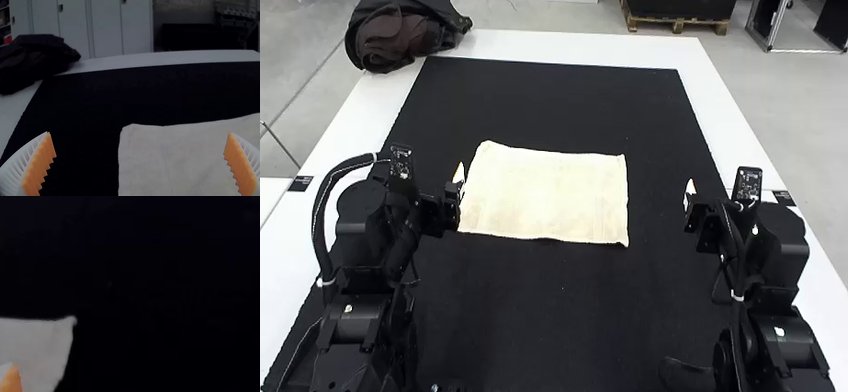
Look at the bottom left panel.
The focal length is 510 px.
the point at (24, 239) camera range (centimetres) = 66.6
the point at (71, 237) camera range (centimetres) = 66.1
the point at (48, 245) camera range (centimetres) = 64.4
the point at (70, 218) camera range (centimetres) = 72.0
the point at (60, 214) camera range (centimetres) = 73.3
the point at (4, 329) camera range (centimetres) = 47.8
